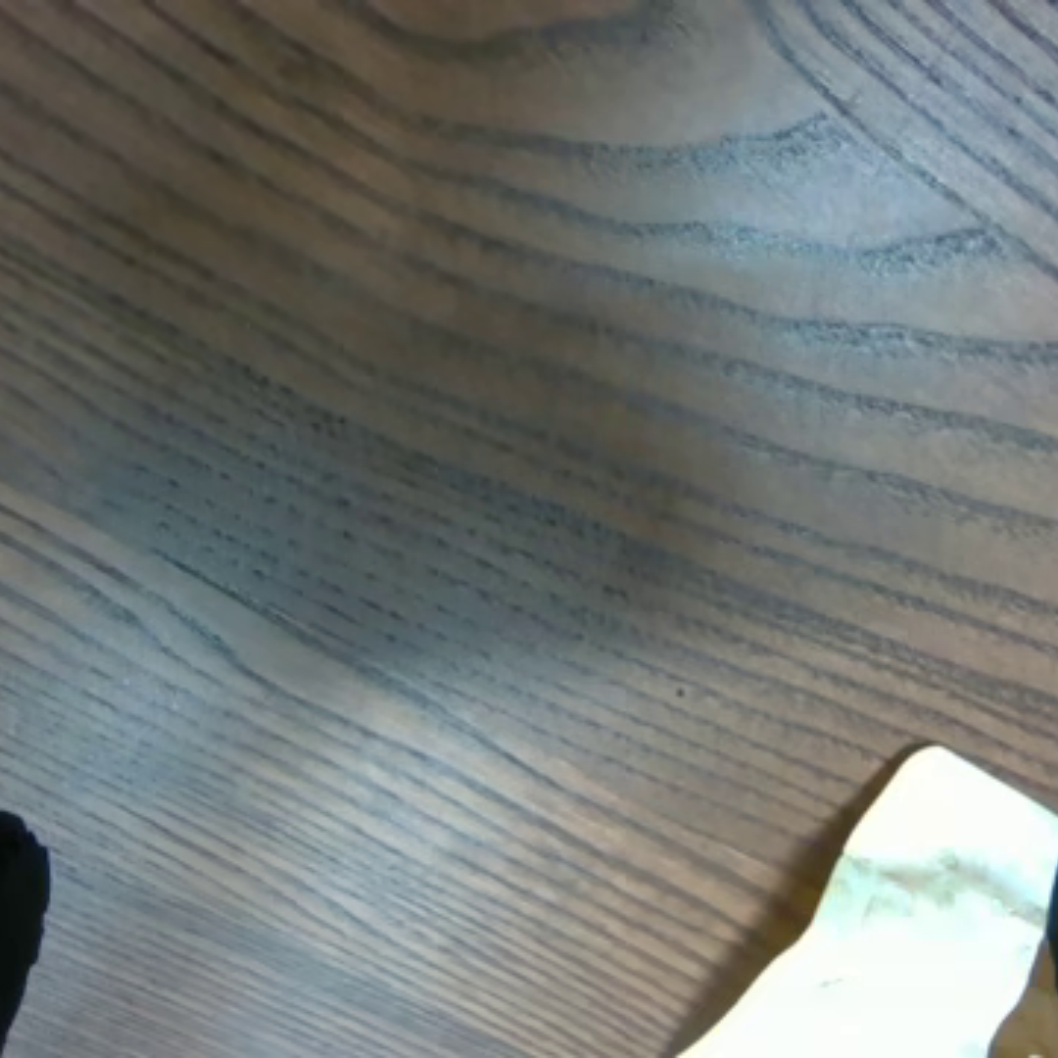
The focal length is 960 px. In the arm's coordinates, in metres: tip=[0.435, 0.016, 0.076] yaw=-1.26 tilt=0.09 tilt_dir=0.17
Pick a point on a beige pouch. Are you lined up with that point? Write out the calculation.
Beige pouch: at (930, 880)
Going straight down, the gripper lands at: (526, 548)
Offset right in the image ≈ 0.082 m
Offset up in the image ≈ -0.068 m
Image right, in the arm's axes = (cos(yaw), sin(yaw)) = (cos(-1.26), sin(-1.26)) = (0.306, -0.952)
Image up, in the arm's axes = (-sin(yaw), cos(yaw)) = (0.952, 0.306)
Move = offset right × image right + offset up × image up = 0.082 × (0.306, -0.952) + (-0.068) × (0.952, 0.306) = (-0.040, -0.099) m
Goal = tip + move = (0.435, 0.016) + (-0.040, -0.099) = (0.395, -0.083) m
Distance to move = √((-0.040)² + (-0.099)²) = 0.107 m
Lined up (within 0.02 m)? 0.107 ≥ 0.02, so no
